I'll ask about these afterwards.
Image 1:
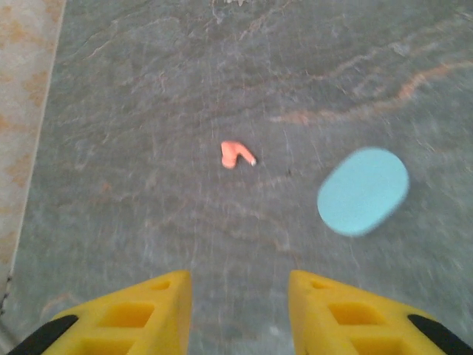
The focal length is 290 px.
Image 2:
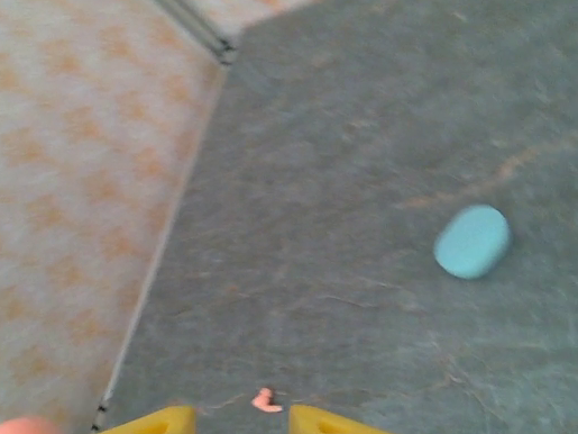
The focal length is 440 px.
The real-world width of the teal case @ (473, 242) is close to 6.0 centimeters.
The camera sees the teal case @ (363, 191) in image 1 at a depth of 17.7 centimeters.
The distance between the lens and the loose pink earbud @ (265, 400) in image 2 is 44.6 centimeters.
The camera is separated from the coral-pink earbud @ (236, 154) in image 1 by 24.4 centimeters.
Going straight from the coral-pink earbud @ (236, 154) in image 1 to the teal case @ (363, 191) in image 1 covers 10.7 centimeters.
